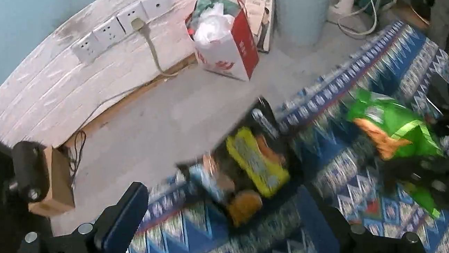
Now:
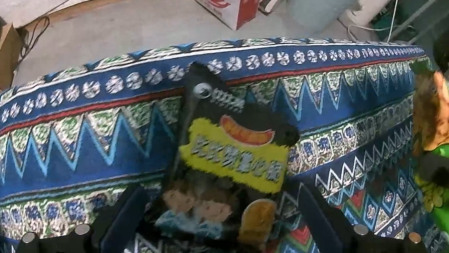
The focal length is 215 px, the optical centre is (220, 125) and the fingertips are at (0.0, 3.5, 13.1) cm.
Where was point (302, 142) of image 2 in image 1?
[329, 168]
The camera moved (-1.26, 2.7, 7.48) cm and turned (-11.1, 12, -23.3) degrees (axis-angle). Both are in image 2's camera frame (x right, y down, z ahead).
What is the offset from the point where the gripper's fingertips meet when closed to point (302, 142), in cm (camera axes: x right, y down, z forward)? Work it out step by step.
In image 1: (329, 168)
Lens distortion: too large to triangulate
Depth ≈ 16.4 cm
Right of the camera ≈ 6.5 cm
Down from the camera ≈ 1.4 cm
Offset = (right, down, depth) - fingertips = (6.5, 1.4, 16.4) - (0.0, 3.5, 13.1) = (6.5, -2.1, 3.3) cm
Would closing now pinch that exact spot? no
